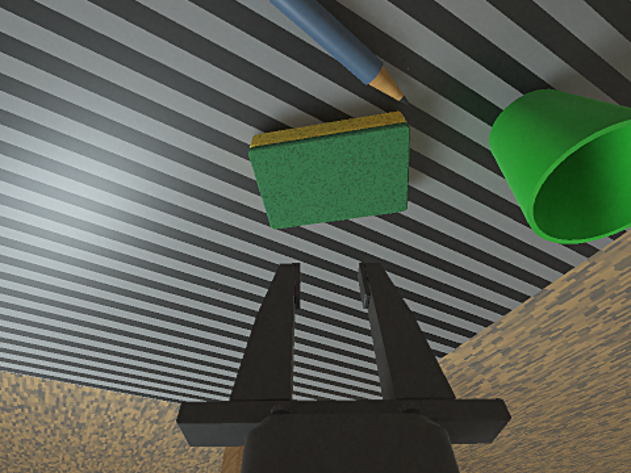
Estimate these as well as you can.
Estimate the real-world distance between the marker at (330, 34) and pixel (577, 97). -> Straight line: 14.5 cm.
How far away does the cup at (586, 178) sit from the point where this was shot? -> I'd estimate 21.9 cm.
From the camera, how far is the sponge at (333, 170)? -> About 22.4 cm.
